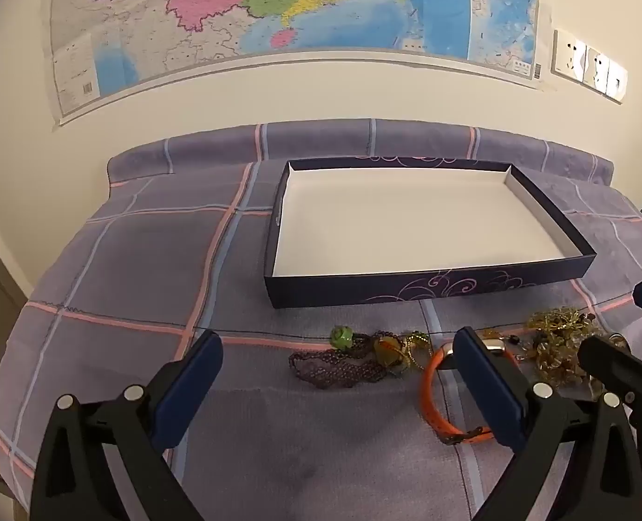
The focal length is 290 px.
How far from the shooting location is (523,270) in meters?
0.180

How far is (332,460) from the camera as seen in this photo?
0.402 ft

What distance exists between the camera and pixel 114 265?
0.234 meters

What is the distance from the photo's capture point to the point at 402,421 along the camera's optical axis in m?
0.136

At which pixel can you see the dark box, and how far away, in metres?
(428,292), 0.192 metres

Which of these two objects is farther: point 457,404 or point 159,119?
point 159,119

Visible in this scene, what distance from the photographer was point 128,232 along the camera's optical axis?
0.269 m

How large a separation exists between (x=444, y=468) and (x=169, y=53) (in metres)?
0.564

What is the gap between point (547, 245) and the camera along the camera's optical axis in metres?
0.231

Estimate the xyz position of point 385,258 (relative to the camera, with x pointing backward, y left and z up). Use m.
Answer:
(-0.231, -0.053, 0.001)

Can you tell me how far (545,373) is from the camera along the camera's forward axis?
0.136 m

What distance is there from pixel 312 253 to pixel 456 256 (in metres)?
0.124

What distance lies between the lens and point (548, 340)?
0.479 feet

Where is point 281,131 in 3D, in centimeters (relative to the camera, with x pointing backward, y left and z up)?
(-39.1, 6.0, 19.0)

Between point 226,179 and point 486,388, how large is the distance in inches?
13.76

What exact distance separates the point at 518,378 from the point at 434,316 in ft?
0.398

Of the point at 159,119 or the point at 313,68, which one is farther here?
the point at 159,119

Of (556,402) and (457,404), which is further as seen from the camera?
(457,404)
